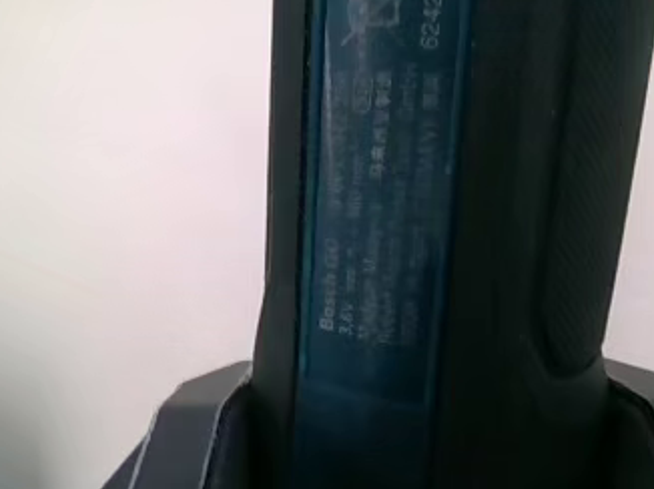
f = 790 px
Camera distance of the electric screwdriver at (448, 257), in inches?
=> approx. 2.5 in
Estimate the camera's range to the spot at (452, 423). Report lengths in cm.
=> approx. 6.7 cm
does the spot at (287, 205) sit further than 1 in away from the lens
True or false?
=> true
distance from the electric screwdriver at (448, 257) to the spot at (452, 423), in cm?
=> approx. 1.5 cm
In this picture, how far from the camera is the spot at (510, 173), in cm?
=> approx. 6.4 cm
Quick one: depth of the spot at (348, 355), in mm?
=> approx. 69 mm
